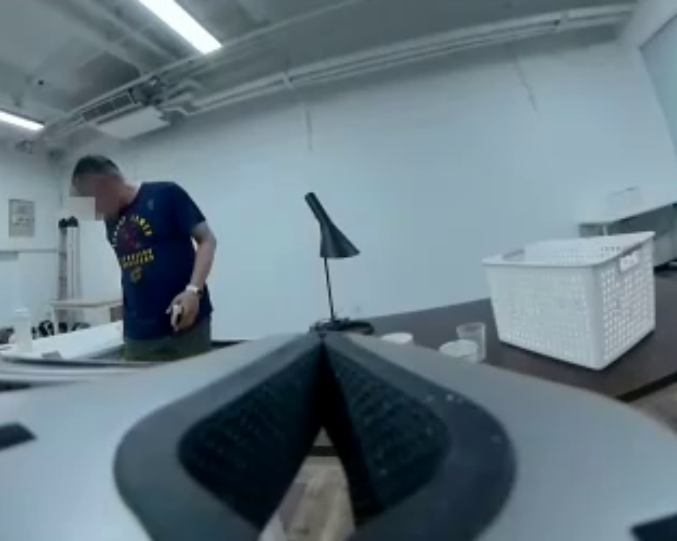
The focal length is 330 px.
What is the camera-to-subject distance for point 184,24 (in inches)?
69.45

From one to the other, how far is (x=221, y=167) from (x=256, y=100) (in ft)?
2.986

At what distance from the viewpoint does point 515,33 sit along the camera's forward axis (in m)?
2.322

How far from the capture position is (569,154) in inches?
107.93

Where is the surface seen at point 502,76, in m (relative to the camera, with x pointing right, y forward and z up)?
(1.774, 2.785, 1.920)

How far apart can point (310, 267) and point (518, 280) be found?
9.364 ft

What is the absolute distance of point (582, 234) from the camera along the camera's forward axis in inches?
111.69

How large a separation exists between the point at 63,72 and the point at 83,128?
147.1 cm

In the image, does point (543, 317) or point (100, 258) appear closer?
point (543, 317)

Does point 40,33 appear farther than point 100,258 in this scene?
No

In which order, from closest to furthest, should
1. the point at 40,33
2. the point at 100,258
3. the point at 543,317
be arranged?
the point at 543,317, the point at 40,33, the point at 100,258

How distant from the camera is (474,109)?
2.903m

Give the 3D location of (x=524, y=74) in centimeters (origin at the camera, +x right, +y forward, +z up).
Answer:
(201.1, 272.8, 192.8)

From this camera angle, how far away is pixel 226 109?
11.384 feet

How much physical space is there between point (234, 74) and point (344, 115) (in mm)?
1448

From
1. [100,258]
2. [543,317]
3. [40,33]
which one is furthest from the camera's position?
[100,258]

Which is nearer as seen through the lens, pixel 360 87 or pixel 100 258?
pixel 360 87

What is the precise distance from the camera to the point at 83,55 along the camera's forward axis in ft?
7.981

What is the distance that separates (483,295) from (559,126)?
1.874 meters

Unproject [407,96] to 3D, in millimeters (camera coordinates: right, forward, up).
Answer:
(755, 3027, 1785)

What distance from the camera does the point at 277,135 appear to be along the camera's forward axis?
3.370m

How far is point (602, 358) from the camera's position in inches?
20.90

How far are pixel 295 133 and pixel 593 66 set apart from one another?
3432mm
